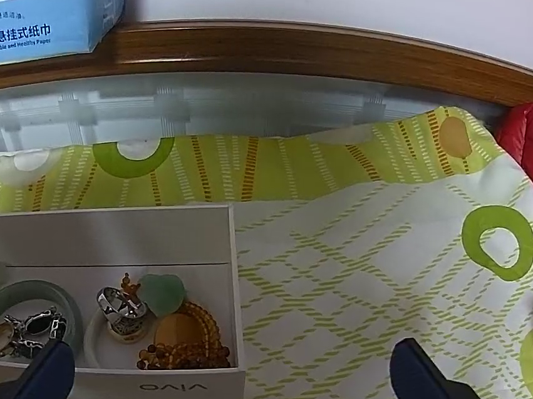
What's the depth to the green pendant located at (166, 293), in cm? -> The estimated depth of the green pendant located at (166, 293) from the camera is 19.6 centimetres.
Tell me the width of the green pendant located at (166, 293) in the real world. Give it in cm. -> A grasp on the green pendant located at (166, 293) requires a jaw opening of about 2.5 centimetres.
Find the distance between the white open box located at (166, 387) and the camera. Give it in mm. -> Along the camera's viewing axis, the white open box located at (166, 387) is 143 millimetres out.
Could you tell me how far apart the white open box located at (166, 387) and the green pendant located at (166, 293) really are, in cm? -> The actual distance between the white open box located at (166, 387) and the green pendant located at (166, 293) is close to 6.2 centimetres.
